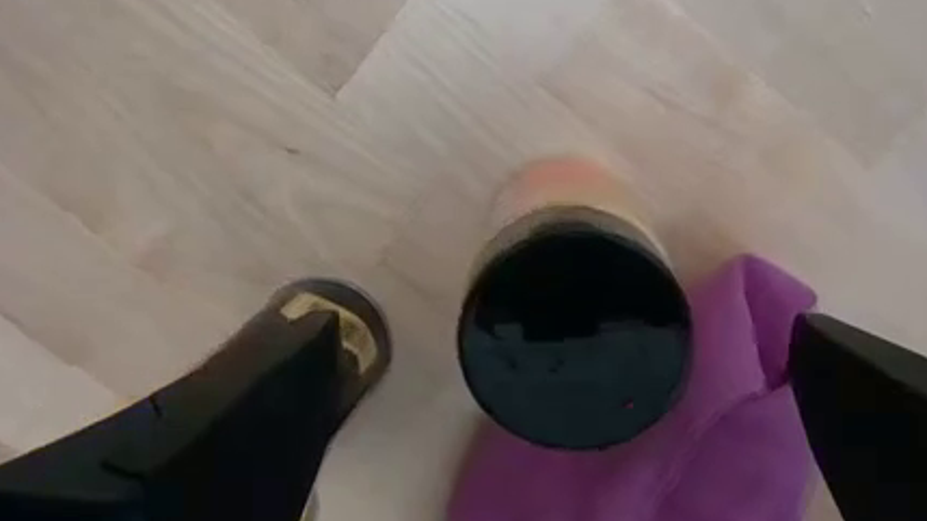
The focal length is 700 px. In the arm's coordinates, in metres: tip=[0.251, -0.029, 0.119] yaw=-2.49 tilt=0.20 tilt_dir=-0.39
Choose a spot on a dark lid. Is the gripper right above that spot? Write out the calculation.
Dark lid: at (573, 336)
Going straight down, the gripper lands at: (569, 303)
Gap right in the picture ≈ 0.000 m
Gap up in the picture ≈ -0.006 m
Picture right, in the arm's axes = (cos(yaw), sin(yaw)) = (cos(-2.49), sin(-2.49)) = (-0.795, -0.606)
Picture up, in the arm's axes = (-sin(yaw), cos(yaw)) = (0.606, -0.795)
Move = gap right × picture right + gap up × picture up = 0.000 × (-0.795, -0.606) + (-0.006) × (0.606, -0.795) = (-0.004, 0.005) m
Target = tip + move = (0.251, -0.029) + (-0.004, 0.005) = (0.247, -0.024) m
Distance to move = √((-0.004)² + 0.005²) = 0.006 m
Lined up (within 0.02 m)? 0.006 < 0.02, so yes
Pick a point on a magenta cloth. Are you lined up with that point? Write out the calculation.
Magenta cloth: at (651, 519)
Going straight down, the gripper lands at: (569, 303)
Gap right in the picture ≈ 0.024 m
Gap up in the picture ≈ -0.084 m
Picture right, in the arm's axes = (cos(yaw), sin(yaw)) = (cos(-2.49), sin(-2.49)) = (-0.795, -0.606)
Picture up, in the arm's axes = (-sin(yaw), cos(yaw)) = (0.606, -0.795)
Move = gap right × picture right + gap up × picture up = 0.024 × (-0.795, -0.606) + (-0.084) × (0.606, -0.795) = (-0.070, 0.052) m
Target = tip + move = (0.251, -0.029) + (-0.070, 0.052) = (0.181, 0.023) m
Distance to move = √((-0.070)² + 0.052²) = 0.087 m
Lined up (within 0.02 m)? 0.087 ≥ 0.02, so no
